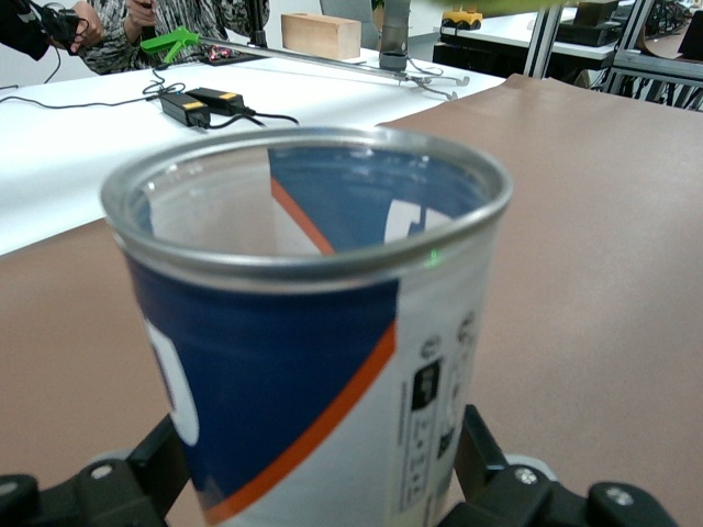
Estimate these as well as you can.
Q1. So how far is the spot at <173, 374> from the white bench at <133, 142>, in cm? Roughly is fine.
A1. Somewhere around 68 cm.

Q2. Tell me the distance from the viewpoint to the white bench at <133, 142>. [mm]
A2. The white bench at <133, 142> sits about 667 mm away.

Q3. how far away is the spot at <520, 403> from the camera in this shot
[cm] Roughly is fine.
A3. About 29 cm.

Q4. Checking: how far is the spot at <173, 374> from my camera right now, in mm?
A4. The depth is 101 mm.

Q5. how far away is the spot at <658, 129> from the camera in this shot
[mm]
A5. Roughly 782 mm.

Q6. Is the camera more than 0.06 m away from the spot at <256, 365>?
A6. Yes.

